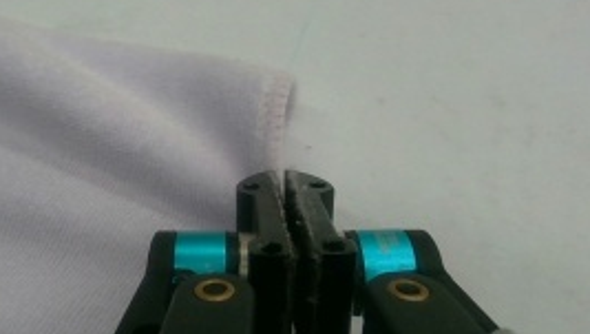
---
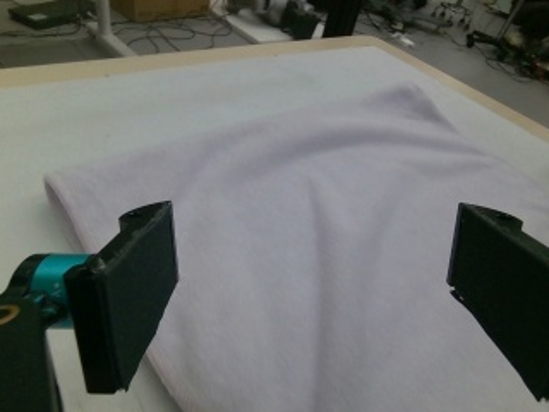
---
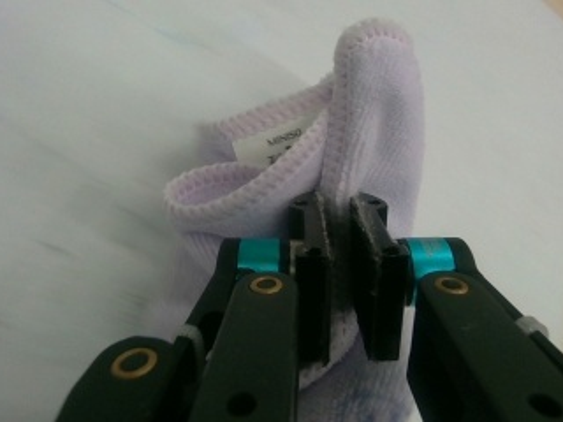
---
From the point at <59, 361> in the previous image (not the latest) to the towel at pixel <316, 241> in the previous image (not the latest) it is 0.151 m.
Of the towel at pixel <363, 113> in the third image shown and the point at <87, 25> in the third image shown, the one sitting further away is the point at <87, 25> in the third image shown.
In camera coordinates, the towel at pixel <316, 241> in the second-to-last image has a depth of 0.241 m.
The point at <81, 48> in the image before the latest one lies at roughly 1.716 m from the camera.
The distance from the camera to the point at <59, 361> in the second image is 0.160 m.
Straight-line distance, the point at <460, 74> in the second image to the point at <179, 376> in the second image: 2.900 m.
